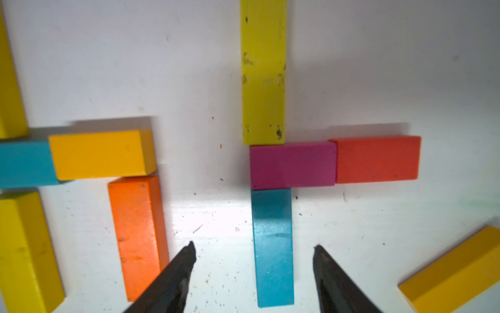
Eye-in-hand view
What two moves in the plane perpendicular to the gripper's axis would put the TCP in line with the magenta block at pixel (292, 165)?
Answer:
In the gripper's frame, pointing the fingers straight at the magenta block at pixel (292, 165) calls for a shift of 30 millimetres right and 27 millimetres up.
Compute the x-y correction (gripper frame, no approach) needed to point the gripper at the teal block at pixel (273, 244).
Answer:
Aligning the claw with the teal block at pixel (273, 244) in the gripper's frame takes 17 millimetres right and 25 millimetres down.
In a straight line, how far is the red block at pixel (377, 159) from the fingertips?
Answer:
Estimated at 104 millimetres.
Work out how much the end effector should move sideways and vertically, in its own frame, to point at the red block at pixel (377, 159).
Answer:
The alignment correction needed for the red block at pixel (377, 159) in the gripper's own frame is 88 millimetres right and 31 millimetres up.
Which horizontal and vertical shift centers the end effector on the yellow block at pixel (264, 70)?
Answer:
The offset is 9 millimetres right and 83 millimetres up.
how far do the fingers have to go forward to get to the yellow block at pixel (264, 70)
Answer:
60 millimetres.
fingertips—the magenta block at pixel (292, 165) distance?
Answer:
roughly 60 millimetres
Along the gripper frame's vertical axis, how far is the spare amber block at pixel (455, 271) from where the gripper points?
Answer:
Around 50 millimetres down, I think.
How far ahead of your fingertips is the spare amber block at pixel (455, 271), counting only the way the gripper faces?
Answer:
Something like 24 millimetres.
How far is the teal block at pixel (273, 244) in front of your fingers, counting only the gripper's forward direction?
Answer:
Approx. 27 millimetres.
